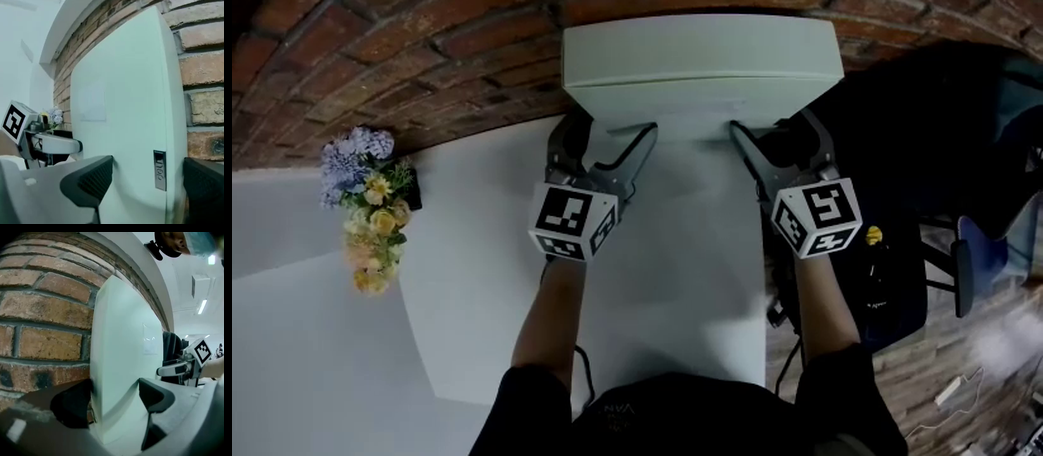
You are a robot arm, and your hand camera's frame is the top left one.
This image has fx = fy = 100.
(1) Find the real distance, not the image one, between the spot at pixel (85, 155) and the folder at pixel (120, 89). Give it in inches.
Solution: 4.7 inches.
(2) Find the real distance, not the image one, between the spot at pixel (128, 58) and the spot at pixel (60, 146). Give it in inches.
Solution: 7.0 inches.
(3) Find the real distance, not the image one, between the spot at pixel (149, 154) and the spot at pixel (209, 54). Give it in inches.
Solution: 6.3 inches.
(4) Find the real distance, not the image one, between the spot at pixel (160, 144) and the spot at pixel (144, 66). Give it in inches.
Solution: 2.6 inches.
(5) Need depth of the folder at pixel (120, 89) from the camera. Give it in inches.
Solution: 3.7 inches.
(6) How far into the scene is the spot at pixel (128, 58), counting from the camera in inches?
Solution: 3.5 inches.
